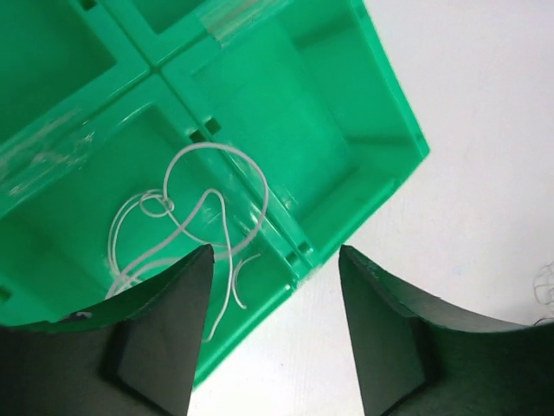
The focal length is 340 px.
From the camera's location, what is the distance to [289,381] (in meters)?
0.33

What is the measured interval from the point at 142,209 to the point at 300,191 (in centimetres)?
12.6

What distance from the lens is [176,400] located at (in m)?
0.10

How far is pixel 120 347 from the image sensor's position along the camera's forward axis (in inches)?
2.48

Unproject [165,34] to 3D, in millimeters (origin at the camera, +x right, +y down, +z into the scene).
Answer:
(-52, -82, 154)

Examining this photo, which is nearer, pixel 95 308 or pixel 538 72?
pixel 95 308

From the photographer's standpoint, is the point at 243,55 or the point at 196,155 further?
the point at 243,55

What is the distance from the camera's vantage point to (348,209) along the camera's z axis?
0.906ft

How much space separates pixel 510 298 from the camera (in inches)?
18.31

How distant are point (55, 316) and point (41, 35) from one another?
0.16 metres

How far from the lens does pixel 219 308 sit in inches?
10.25

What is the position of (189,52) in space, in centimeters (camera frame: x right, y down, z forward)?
(-4.3, -7.6, 16.0)

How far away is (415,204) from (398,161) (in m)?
0.11

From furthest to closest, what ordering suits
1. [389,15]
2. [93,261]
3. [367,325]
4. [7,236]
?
[389,15] > [93,261] > [7,236] > [367,325]

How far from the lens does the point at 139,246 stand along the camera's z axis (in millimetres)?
240

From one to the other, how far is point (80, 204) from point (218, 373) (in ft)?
0.58

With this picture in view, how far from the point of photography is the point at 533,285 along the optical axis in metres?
0.48
